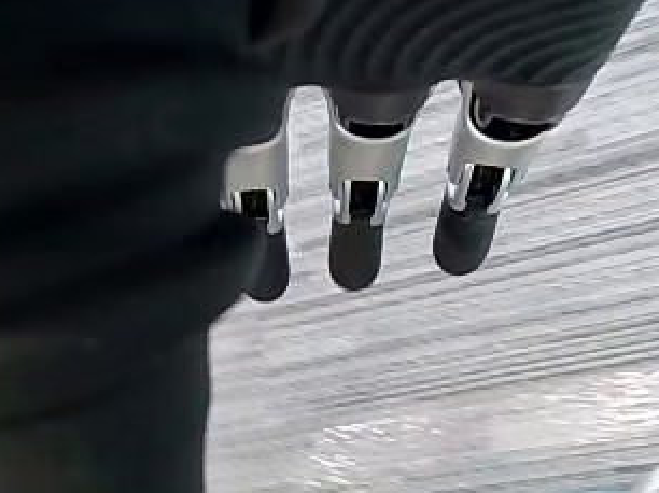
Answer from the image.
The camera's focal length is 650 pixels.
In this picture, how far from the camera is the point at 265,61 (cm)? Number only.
7.1
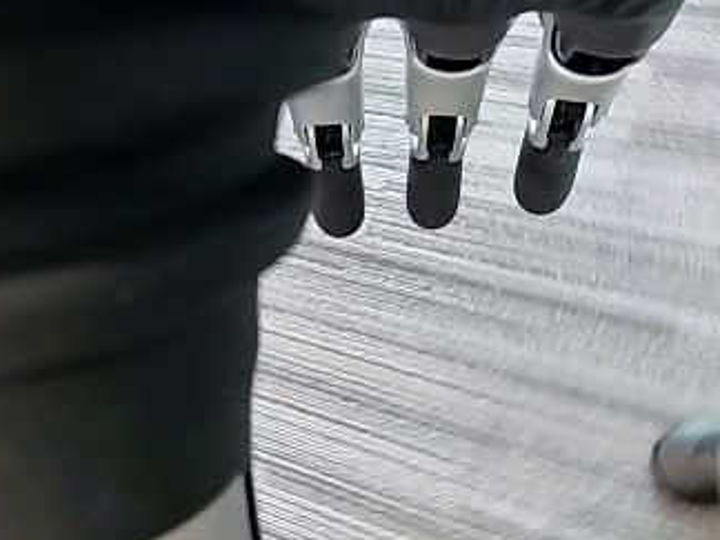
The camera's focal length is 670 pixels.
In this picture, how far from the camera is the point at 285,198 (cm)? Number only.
6.4
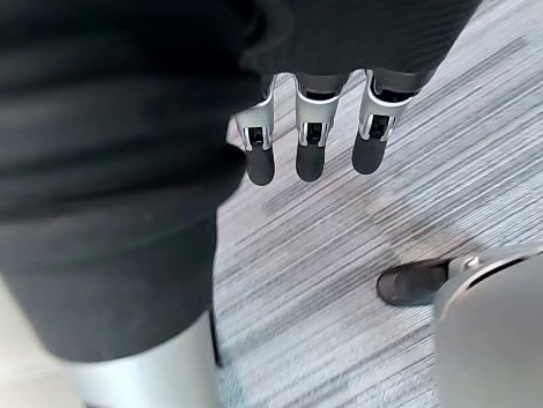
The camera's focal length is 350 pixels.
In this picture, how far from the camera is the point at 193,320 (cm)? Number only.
6.8
